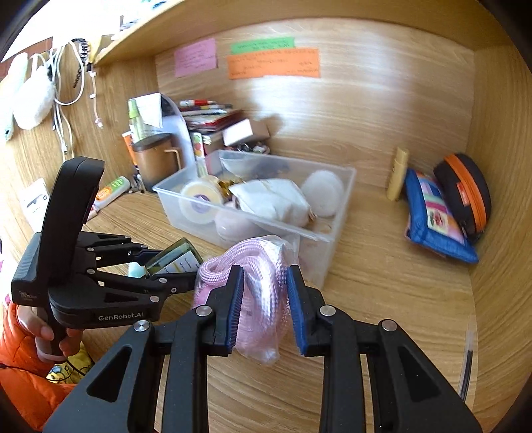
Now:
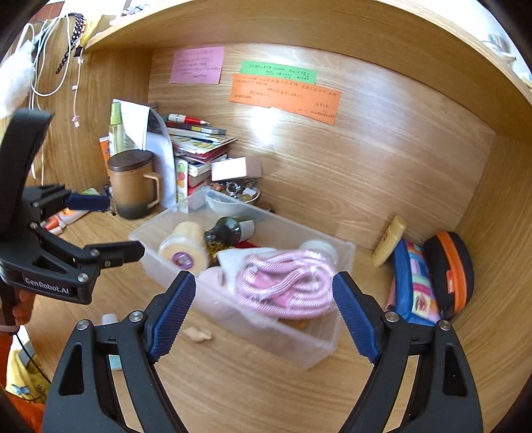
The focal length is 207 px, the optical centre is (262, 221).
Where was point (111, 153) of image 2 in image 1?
[134, 141]
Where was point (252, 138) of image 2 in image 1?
[254, 105]
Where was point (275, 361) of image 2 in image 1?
hidden
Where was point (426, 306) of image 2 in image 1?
[444, 222]
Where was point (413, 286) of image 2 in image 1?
[425, 204]
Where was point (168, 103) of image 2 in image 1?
[179, 94]
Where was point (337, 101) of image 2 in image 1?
[318, 56]
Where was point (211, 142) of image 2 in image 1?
[219, 113]
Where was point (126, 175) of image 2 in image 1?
[149, 152]
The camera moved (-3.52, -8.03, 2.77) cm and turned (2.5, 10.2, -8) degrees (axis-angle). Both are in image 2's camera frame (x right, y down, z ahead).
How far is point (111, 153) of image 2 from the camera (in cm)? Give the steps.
In image 1: (134, 141)
Lens distortion: too large to triangulate
Depth ≈ 31.5 cm
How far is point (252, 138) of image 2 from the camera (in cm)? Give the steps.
In image 1: (254, 105)
Lens distortion: too large to triangulate
Depth ≈ 38.3 cm
